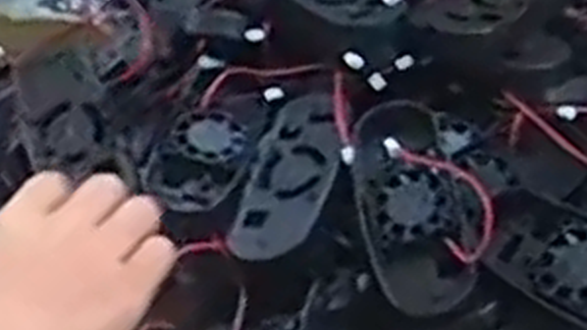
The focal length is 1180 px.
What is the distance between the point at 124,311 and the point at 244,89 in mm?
175

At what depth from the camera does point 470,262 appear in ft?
1.870

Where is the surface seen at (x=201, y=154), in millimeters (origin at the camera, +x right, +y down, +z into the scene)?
(-49, -6, 644)

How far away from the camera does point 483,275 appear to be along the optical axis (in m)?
0.569

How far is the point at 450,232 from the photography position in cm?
58.4

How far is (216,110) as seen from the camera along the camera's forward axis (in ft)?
2.216

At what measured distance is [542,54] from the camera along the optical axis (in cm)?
64.7

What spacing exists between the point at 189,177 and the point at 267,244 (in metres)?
0.069

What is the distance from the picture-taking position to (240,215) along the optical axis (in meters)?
0.621

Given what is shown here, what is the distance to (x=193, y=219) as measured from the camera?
61.6 cm

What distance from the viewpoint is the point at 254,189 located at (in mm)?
627

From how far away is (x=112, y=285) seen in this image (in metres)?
0.556

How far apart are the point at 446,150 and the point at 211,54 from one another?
160 mm

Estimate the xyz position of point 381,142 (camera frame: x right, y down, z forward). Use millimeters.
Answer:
(46, -12, 619)

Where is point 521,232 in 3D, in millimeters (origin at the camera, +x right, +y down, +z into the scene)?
(115, 34, 593)

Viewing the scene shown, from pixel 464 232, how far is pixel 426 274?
0.028 m
